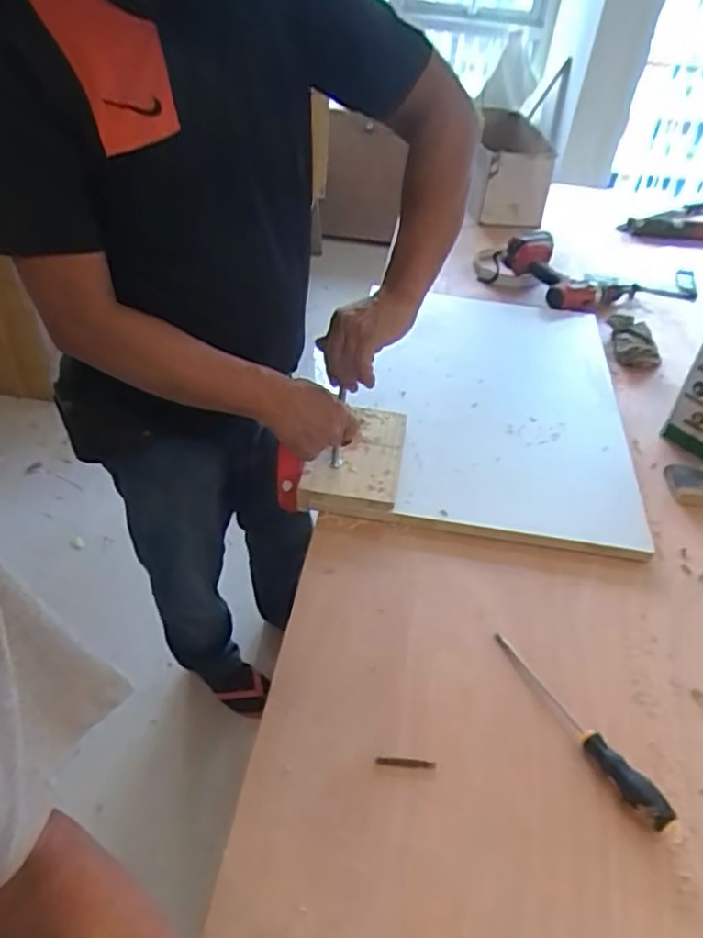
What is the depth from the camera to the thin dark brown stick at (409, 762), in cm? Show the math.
Opposite edges: (375, 759), (436, 766)
Real size parallel to the image plane ≈ 6.2 cm
Size in the image = √((436 − 375)² + (766 − 759)²) = 61 px
Focal length ≈ 670 px
Depth = focal length × real size ÷ size in the image = 670 × 6.2 ÷ 61 = 68.1 cm
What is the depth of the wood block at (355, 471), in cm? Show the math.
Opposite edges: (359, 407), (343, 515)
Real size parallel to the image plane ≈ 16.0 cm
Size in the image = √((359 − 343)² + (515 − 407)²) = 109 px
Depth = focal length × real size ÷ size in the image = 670 × 16.0 ÷ 109 = 98.3 cm
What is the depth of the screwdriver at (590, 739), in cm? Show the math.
Opposite edges: (493, 636), (676, 819)
Real size parallel to the image plane ≈ 27.4 cm
Size in the image = √((676 − 493)² + (819 − 636)²) = 259 px
Depth = focal length × real size ÷ size in the image = 670 × 27.4 ÷ 259 = 70.9 cm
